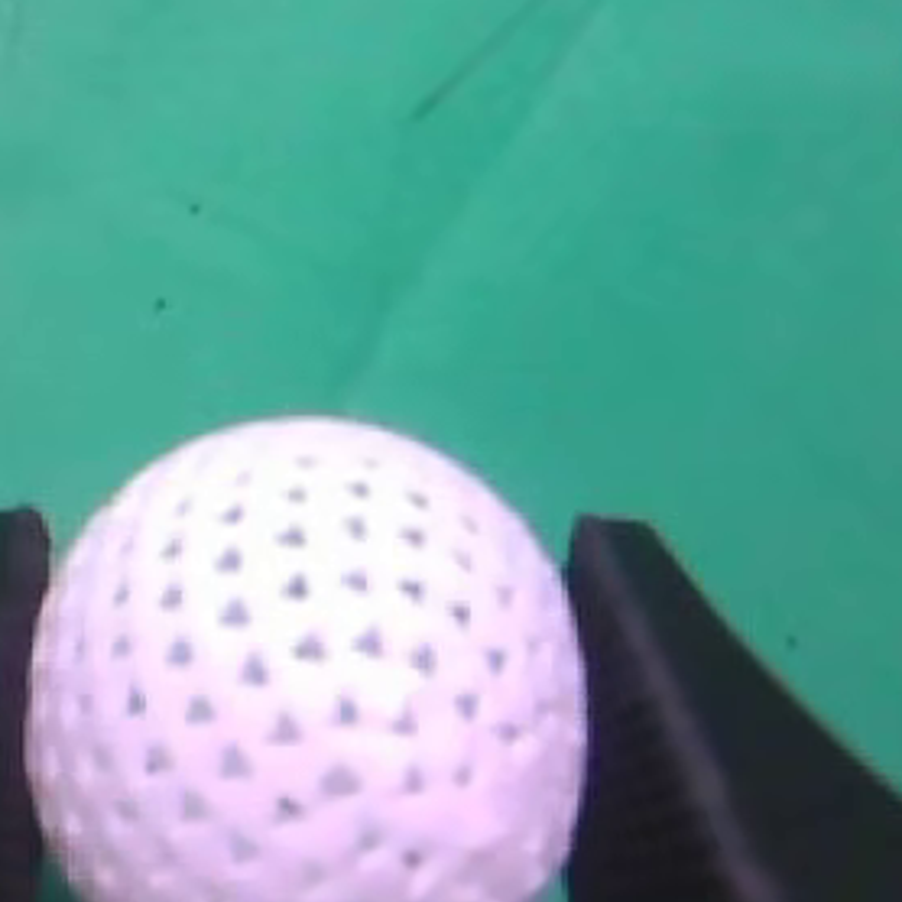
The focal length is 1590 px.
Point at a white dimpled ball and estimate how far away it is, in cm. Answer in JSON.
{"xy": [313, 718], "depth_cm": 9.5}
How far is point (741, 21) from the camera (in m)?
0.18
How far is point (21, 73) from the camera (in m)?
0.17
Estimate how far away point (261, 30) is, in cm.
17.1
